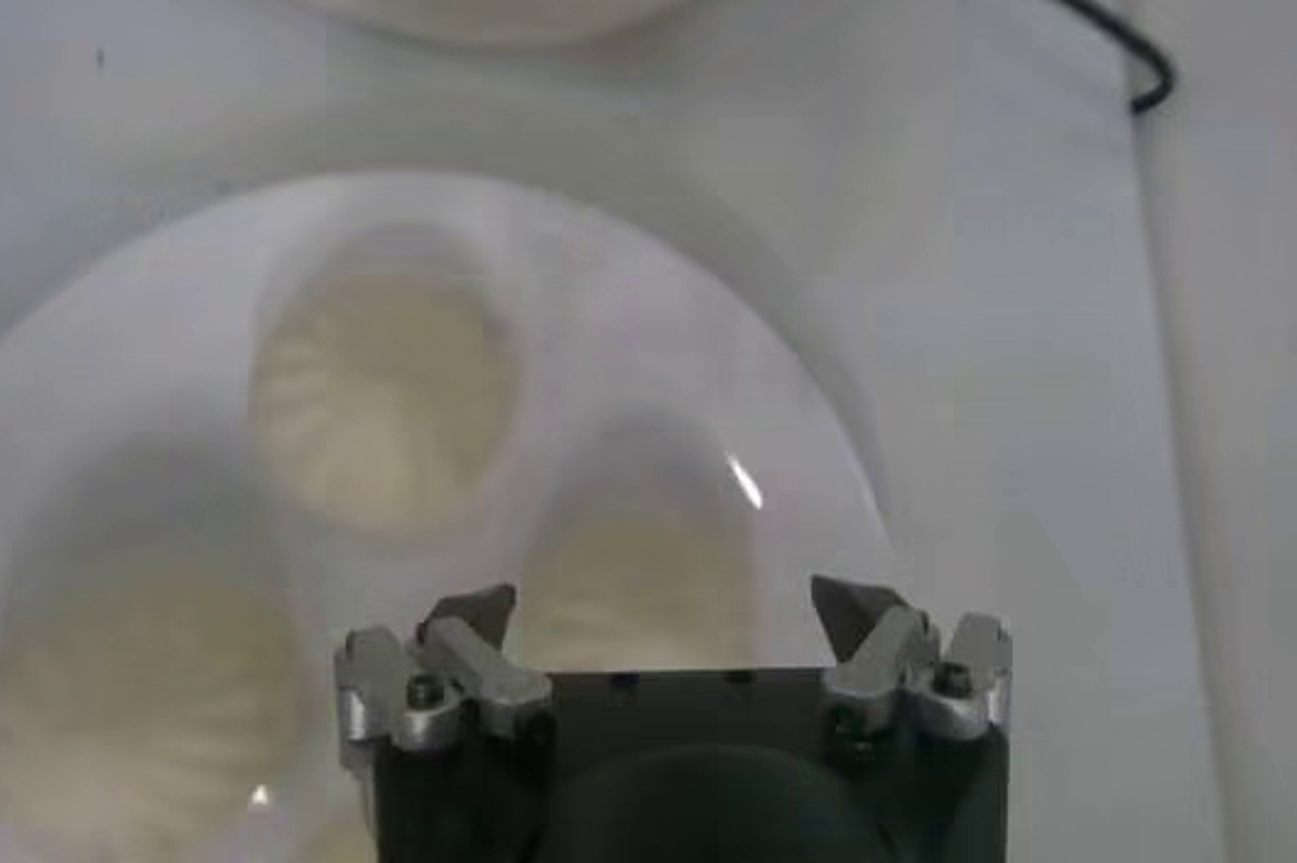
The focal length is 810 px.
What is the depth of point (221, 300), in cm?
25.3
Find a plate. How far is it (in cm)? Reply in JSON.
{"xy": [6, 454], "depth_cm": 23.0}
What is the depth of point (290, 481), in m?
0.26
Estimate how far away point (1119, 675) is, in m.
0.33
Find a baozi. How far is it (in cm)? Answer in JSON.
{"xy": [383, 398], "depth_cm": 27.1}
